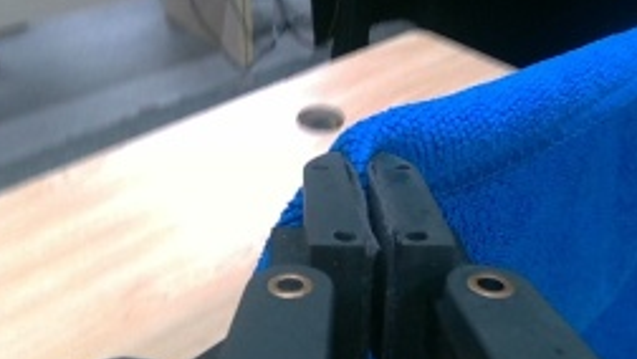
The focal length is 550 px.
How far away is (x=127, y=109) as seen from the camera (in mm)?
1632

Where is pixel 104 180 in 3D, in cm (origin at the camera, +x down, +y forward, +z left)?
(0.1, 47.7, 18.8)

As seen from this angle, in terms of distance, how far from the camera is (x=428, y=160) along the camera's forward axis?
0.411 feet

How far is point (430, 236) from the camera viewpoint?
0.078 meters

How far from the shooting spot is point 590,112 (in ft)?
0.502

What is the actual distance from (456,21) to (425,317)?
1.676 m

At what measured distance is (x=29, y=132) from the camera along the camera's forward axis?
152.1 cm

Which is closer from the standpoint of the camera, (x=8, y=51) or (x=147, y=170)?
(x=147, y=170)

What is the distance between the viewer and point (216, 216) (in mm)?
448

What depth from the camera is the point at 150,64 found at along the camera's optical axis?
1858 millimetres

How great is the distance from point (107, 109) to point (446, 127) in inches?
65.14

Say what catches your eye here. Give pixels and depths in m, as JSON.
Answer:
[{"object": "blue cloth", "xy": [600, 195], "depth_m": 0.176}]

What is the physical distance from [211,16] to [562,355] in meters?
1.972

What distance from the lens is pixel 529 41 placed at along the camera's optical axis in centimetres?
146.2

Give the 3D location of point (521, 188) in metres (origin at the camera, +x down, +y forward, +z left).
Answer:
(0.002, 0.141, -0.052)

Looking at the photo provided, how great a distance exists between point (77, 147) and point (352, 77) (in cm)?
110.1

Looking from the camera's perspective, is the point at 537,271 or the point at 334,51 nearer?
the point at 537,271

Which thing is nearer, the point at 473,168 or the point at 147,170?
the point at 473,168
